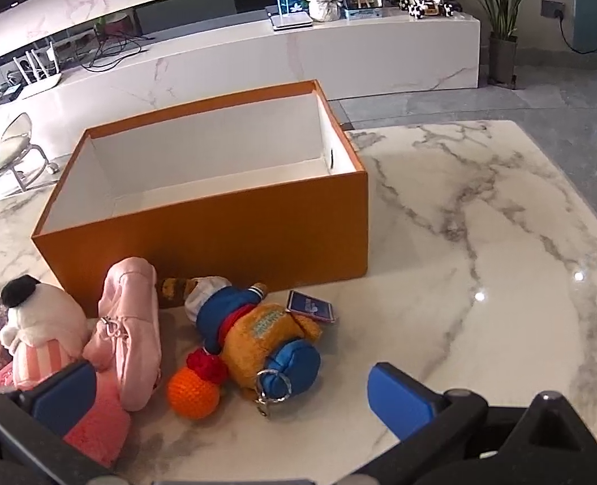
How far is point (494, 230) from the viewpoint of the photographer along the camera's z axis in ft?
1.424

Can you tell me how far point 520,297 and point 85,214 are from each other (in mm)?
468

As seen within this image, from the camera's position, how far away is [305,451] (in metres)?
0.286

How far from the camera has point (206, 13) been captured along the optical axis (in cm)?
154.9

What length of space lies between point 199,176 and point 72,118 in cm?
126.6

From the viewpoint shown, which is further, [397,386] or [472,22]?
[472,22]

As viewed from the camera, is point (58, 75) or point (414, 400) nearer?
point (414, 400)

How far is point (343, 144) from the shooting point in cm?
38.5

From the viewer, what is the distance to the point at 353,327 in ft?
1.195

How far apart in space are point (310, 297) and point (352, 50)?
1.354 m

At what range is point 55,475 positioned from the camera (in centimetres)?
5.4

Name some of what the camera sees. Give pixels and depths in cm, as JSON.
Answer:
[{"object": "orange crocheted ball", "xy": [192, 394], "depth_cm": 29.1}]

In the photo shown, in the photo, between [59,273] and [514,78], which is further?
[514,78]

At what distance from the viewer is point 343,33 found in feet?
4.645

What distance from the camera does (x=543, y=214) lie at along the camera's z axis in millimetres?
446

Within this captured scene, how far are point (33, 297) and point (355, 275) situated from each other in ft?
0.954

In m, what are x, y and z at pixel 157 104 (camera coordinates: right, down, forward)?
(-0.526, -0.536, 1.507)

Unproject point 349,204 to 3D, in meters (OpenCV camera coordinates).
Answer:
(0.042, -0.031, 0.344)
